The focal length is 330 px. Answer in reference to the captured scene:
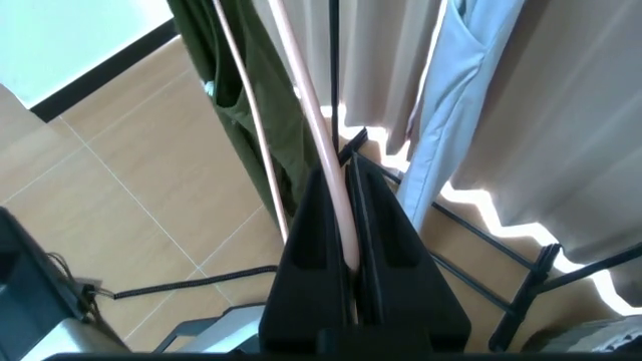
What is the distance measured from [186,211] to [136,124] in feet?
1.65

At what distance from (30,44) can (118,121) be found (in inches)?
18.99

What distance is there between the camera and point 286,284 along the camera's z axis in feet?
0.27

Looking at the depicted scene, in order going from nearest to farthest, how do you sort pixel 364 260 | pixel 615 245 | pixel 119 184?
pixel 364 260 < pixel 615 245 < pixel 119 184

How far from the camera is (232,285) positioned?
1.05 metres

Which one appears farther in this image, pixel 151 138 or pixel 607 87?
pixel 151 138

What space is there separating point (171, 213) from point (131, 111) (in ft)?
1.84

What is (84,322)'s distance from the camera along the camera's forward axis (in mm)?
341

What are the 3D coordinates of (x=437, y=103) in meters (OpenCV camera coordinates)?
(0.143, -0.095, 0.397)

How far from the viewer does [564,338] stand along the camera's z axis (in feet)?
2.25

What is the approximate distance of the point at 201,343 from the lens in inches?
28.78

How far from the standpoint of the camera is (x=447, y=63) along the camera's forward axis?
1.158ft

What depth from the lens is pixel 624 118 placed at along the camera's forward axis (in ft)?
2.14

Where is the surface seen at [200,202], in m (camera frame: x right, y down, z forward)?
(-0.445, 0.076, 1.202)

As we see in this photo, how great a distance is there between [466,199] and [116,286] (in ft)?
3.95

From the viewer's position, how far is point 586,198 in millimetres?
814

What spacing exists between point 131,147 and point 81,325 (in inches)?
46.33

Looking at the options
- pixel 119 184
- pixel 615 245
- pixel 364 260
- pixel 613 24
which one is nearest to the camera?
pixel 364 260

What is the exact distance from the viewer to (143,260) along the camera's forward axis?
1116mm

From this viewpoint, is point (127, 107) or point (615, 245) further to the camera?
point (127, 107)

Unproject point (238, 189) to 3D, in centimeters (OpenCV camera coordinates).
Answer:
(-30.6, 2.8, 121.3)

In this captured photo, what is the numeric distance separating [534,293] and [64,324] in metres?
1.04
